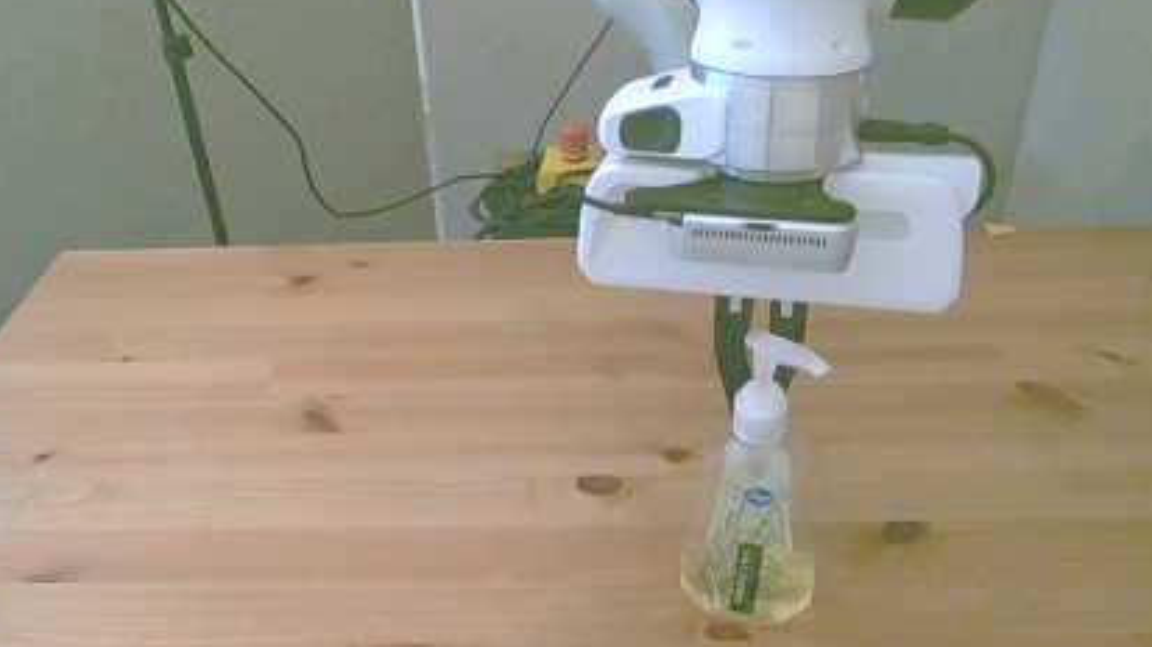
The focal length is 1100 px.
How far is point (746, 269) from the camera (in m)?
0.572
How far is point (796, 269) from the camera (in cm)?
56.5
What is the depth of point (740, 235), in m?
0.565
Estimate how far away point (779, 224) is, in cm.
56.0
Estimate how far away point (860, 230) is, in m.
0.551
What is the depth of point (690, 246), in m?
0.574
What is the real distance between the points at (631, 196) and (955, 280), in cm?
16.7
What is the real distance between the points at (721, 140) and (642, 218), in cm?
6.8
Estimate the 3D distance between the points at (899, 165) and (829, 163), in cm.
3.9
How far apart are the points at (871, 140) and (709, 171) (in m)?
0.080
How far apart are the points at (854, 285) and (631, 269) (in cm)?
11.5
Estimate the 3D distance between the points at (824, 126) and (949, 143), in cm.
6.9
